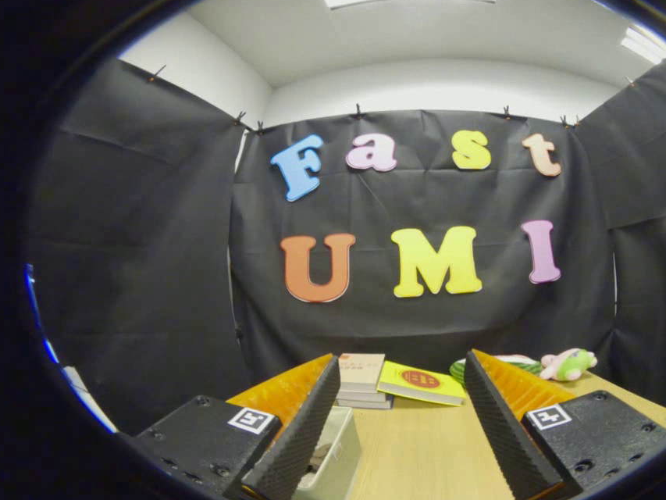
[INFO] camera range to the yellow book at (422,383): 612mm
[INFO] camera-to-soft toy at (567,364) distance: 437mm
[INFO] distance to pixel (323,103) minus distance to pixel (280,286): 412mm
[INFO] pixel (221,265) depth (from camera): 1175mm
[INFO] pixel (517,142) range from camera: 930mm
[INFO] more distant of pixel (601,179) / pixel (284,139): pixel (284,139)
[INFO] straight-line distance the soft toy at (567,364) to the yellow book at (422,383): 462mm
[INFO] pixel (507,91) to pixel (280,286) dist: 1966mm
